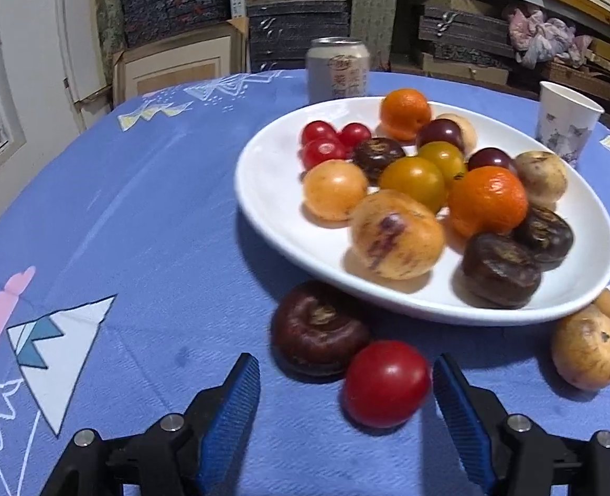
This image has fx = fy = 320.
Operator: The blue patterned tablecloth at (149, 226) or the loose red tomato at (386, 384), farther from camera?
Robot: Probably the blue patterned tablecloth.
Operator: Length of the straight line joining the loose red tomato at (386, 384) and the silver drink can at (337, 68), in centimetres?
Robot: About 29 centimetres apart.
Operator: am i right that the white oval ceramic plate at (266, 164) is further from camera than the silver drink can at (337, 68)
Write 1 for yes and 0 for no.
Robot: 0
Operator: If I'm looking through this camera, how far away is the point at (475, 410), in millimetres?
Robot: It's 69 millimetres away.
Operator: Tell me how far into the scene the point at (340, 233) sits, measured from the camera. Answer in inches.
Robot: It's roughly 7 inches from the lens.
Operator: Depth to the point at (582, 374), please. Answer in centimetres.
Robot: Somewhere near 9 centimetres.
